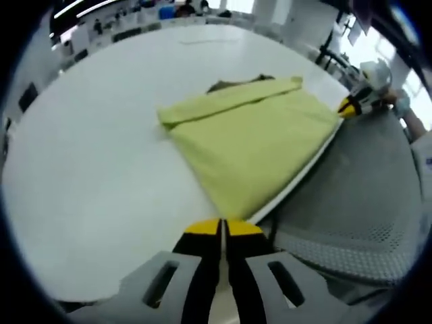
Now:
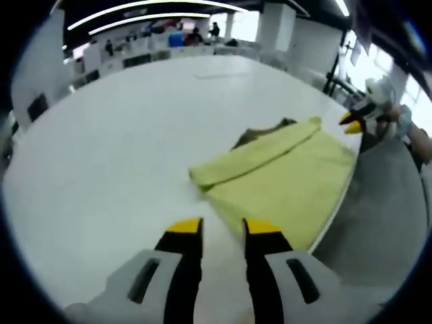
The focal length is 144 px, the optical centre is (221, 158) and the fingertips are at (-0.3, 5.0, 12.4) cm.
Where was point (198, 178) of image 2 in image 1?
[164, 116]
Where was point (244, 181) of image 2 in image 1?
[208, 123]
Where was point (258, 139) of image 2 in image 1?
[228, 88]
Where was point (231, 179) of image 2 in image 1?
[195, 119]
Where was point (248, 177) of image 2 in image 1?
[213, 119]
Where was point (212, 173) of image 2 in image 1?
[177, 113]
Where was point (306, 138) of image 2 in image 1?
[282, 92]
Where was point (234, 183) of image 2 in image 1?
[198, 124]
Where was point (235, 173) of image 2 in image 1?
[199, 113]
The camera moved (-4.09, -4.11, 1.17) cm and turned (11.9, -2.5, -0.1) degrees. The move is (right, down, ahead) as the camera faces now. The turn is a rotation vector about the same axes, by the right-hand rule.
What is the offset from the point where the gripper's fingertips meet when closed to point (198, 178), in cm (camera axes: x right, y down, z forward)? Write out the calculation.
Match in image 1: (164, 116)
Lens distortion: too large to triangulate
Estimated depth ≈ 18.1 cm
Right of the camera = (x - centre x) × depth / focal length = (198 - 221) × 18.1 / 144 = -2.9 cm
Down from the camera = (y - centre y) × depth / focal length = (178 - 158) × 18.1 / 144 = 2.5 cm
Offset = (right, down, depth) - fingertips = (-2.9, 2.5, 18.1) - (-0.3, 5.0, 12.4) = (-2.6, -2.5, 5.7) cm
Is that point where the fingertips would close? no
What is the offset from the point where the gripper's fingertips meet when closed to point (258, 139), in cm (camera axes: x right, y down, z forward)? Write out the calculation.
Match in image 1: (228, 88)
Lens distortion: small
With the camera's turn undone = (228, 88) rotated by (-11.9, 2.5, 0.1) degrees = (234, 122)
Parallax in x = 234 - 258 = -24 px
Pixels from centre = 234 - 221 = 13 px
Depth = (focal length × move right - pixels from centre × move ahead) / parallax = (144 × (-4.09) - 13 × 1.17) / (-24) = (-588.96 - 15.21) / (-24) = -604.17 / (-24) = 25.2 cm
Right of the camera ≈ 6.8 cm
Down from the camera ≈ -3.4 cm
Offset = (right, down, depth) - fingertips = (6.8, -3.4, 25.2) - (-0.3, 5.0, 12.4) = (7.1, -8.4, 12.8) cm
Is that point where the fingertips would close? no
